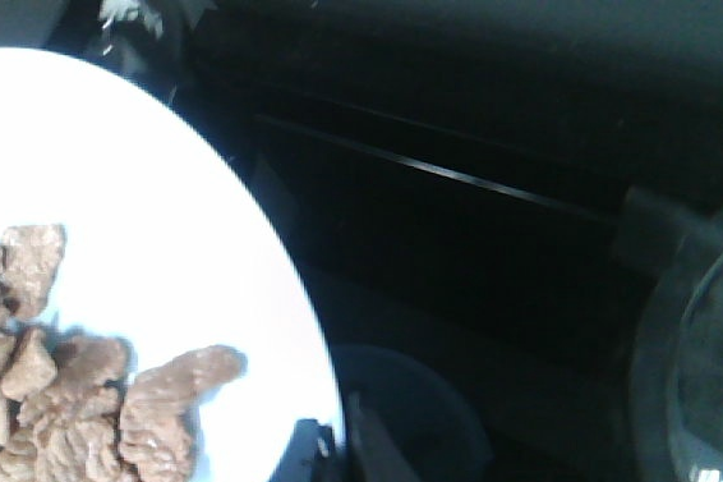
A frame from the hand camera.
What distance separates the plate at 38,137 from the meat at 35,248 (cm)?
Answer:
2.6
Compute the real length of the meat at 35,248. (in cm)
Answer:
2.0
